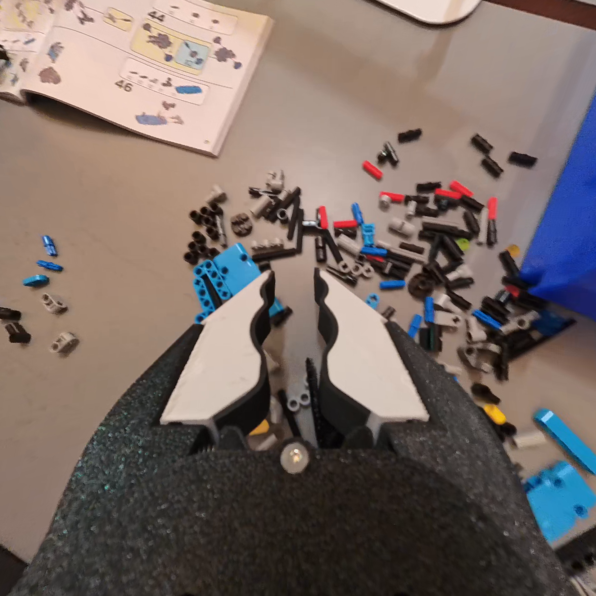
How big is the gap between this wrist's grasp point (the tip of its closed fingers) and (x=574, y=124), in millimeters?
218

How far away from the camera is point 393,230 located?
0.570ft

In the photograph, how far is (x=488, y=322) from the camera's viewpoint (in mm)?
156

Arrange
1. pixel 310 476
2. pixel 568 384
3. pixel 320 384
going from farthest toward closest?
pixel 568 384 → pixel 320 384 → pixel 310 476

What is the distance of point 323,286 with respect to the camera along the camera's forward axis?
0.12 meters

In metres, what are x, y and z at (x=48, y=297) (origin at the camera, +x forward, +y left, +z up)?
(0.184, 0.184, 0.000)

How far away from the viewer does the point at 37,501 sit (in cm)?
16.8

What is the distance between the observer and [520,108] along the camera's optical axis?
0.18 meters

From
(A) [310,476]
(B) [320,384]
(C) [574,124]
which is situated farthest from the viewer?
(C) [574,124]

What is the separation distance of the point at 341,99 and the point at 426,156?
7.8 centimetres

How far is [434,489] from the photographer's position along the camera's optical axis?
0.05 m

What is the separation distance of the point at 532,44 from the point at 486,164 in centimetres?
10.4

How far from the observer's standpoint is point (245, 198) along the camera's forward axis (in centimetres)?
18.6

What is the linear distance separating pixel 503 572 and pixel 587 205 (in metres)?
0.17

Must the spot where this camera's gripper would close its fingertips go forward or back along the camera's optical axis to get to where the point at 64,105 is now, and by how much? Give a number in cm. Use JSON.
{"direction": "forward", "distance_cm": 5.8}

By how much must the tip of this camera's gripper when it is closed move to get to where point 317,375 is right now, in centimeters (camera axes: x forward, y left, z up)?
(0.9, -1.3, -6.5)

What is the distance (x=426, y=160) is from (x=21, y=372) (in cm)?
32.9

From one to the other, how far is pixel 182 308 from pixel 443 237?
0.604 ft

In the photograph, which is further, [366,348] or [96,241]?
[96,241]

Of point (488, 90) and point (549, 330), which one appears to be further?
point (488, 90)

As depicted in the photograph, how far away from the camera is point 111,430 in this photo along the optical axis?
0.198 ft

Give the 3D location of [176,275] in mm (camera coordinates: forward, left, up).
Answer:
(182, 89, 17)

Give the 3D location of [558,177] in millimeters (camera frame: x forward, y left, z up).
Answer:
(169, -175, 82)

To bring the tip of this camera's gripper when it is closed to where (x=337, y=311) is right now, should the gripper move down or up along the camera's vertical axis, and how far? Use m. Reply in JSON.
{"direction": "down", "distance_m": 0.020}

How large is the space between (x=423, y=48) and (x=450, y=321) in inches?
8.16

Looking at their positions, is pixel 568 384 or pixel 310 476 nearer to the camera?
pixel 310 476

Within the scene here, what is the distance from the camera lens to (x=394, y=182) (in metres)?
0.18
